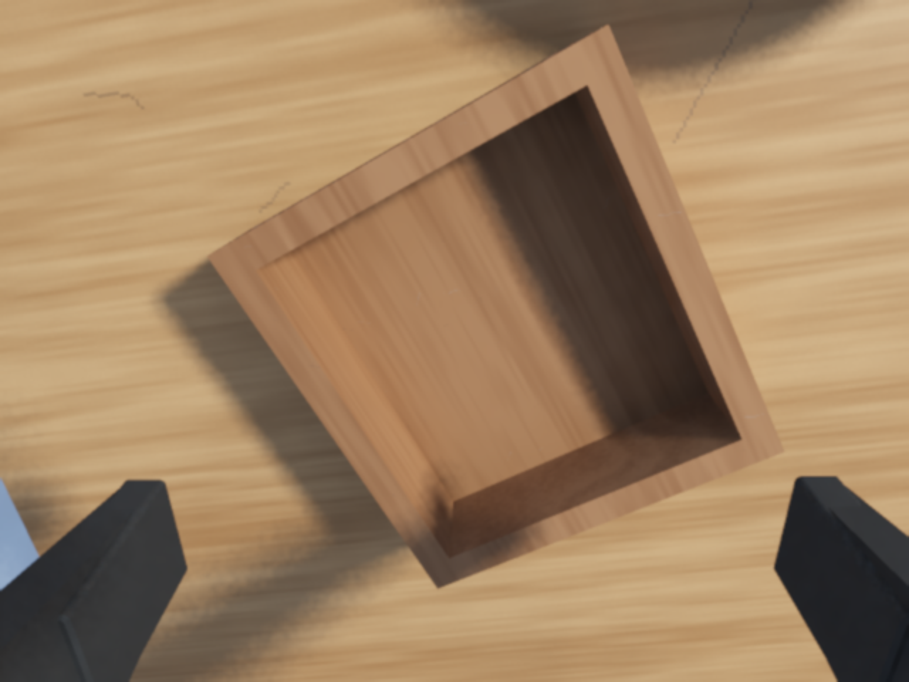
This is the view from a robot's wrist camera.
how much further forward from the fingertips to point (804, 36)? 7.0 centimeters
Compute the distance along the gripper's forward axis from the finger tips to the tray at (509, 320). 6.6 centimeters
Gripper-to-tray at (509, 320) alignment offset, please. right 0.9 centimeters and up 0.8 centimeters
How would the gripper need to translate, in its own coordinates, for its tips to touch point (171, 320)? left 7.9 centimeters, up 0.5 centimeters and forward 7.1 centimeters
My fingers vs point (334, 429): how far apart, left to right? left 3.2 centimeters
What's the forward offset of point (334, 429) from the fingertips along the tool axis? 4.3 centimeters
